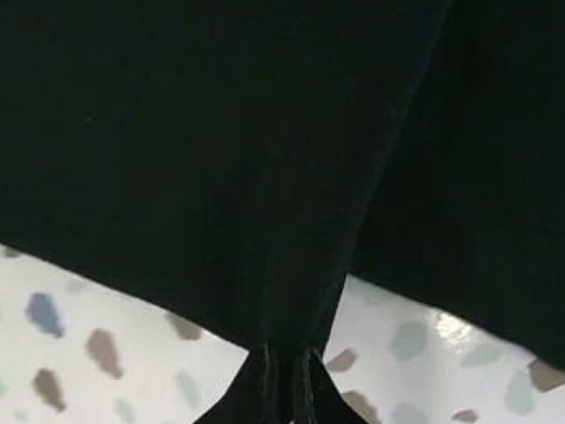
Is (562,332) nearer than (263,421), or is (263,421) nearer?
(263,421)

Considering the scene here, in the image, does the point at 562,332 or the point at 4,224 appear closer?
the point at 562,332

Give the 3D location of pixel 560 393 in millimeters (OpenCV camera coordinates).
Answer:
(96, 62, 211)

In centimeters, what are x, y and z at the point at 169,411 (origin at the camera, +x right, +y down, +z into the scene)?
(-4.3, 7.7, 23.9)

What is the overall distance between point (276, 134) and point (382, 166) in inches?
1.35

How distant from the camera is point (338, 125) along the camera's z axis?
198 millimetres

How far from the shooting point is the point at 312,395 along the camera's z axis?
0.107 metres

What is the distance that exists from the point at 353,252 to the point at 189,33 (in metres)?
0.084

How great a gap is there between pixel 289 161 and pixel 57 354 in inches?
4.67

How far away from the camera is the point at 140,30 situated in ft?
0.661

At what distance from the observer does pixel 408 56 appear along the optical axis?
191 millimetres

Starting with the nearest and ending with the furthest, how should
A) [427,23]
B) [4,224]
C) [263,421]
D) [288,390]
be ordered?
[263,421], [288,390], [427,23], [4,224]

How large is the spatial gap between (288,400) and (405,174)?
0.316 ft

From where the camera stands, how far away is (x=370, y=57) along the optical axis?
7.58 inches

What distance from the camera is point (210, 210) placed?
21.2 centimetres

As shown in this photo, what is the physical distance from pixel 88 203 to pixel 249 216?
0.056m

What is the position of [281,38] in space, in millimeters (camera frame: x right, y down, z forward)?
(0, -51, 196)

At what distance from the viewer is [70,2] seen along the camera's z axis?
20.3cm

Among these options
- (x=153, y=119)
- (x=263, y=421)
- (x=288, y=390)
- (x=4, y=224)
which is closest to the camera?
(x=263, y=421)

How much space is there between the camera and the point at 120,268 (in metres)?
0.226

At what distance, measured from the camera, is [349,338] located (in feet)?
0.719

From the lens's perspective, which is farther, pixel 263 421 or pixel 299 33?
pixel 299 33

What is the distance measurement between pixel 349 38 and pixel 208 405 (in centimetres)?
13.9
